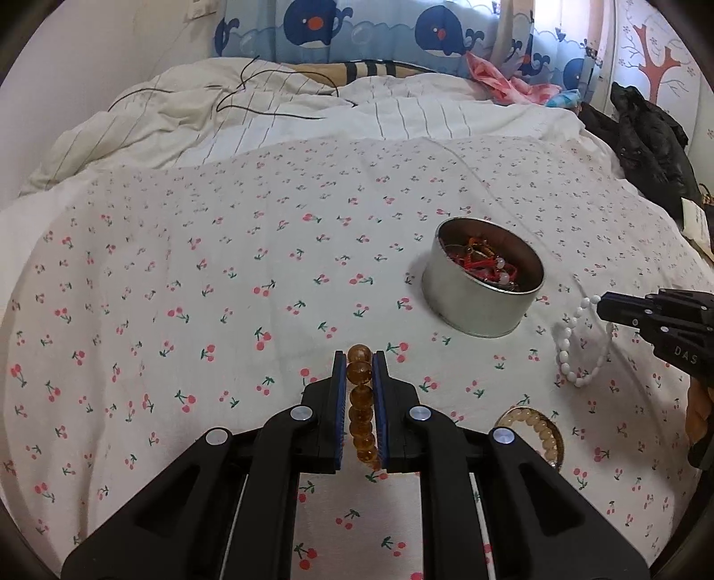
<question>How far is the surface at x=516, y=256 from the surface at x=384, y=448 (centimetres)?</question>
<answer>22.4 centimetres</answer>
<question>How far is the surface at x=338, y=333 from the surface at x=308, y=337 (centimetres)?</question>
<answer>2.2 centimetres</answer>
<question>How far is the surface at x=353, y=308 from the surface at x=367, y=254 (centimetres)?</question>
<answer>6.4 centimetres</answer>
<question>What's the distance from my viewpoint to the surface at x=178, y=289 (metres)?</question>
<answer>0.203 metres</answer>
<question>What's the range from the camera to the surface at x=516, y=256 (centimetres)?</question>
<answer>22.1 centimetres</answer>
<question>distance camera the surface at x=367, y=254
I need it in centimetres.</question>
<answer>24.8 centimetres</answer>
